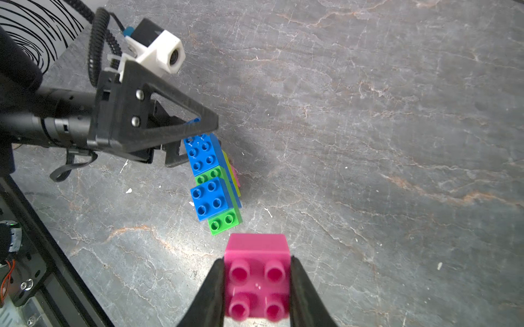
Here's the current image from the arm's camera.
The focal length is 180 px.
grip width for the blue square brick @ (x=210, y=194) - 36 millimeters
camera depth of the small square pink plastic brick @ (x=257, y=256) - 86 millimeters
